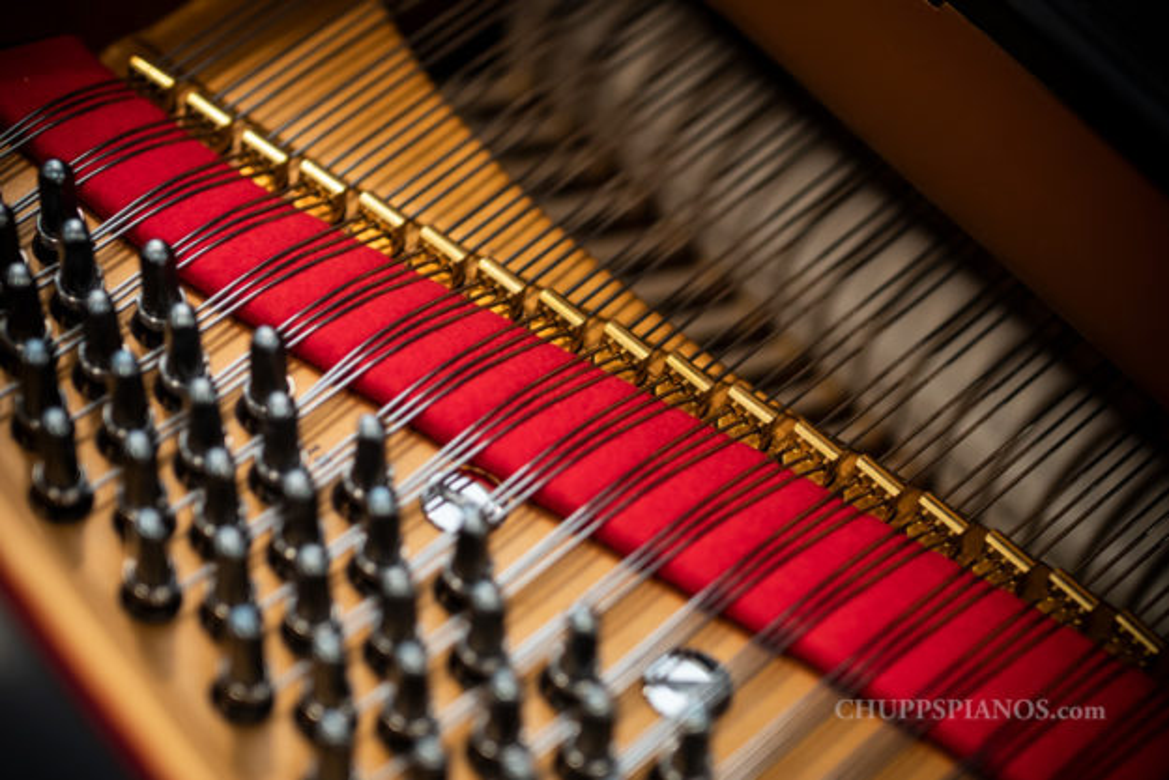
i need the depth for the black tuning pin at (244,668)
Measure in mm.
About 447 millimetres

